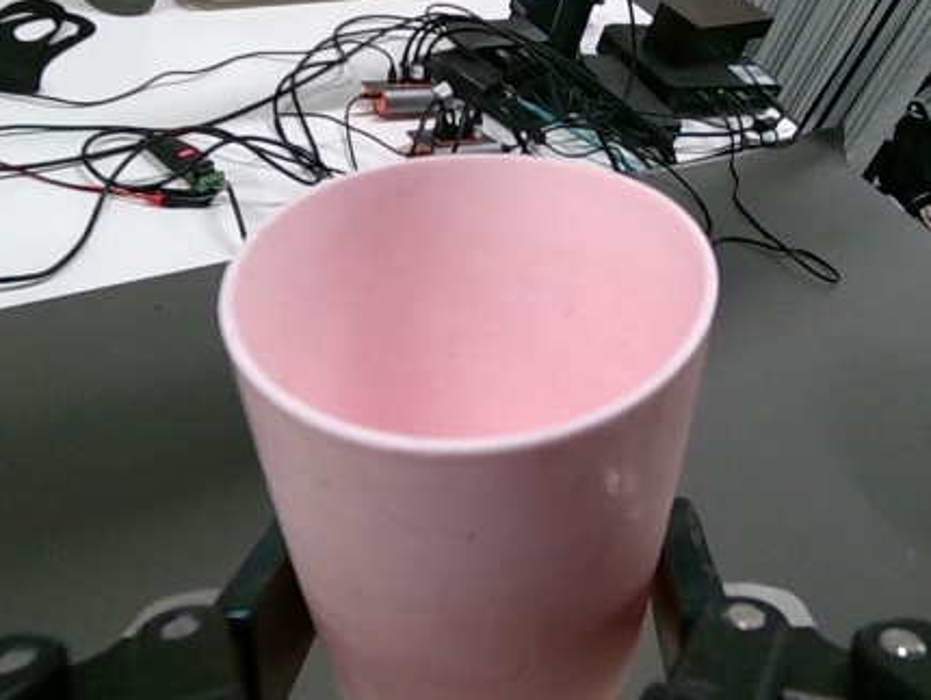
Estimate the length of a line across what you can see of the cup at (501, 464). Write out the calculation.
Real size ≈ 5.6 cm
Endpoints: (245, 413), (670, 498)
Apparent size = √((670 − 245)² + (498 − 413)²) = 433 px
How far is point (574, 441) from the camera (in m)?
0.091
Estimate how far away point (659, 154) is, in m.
1.099
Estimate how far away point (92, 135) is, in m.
0.789
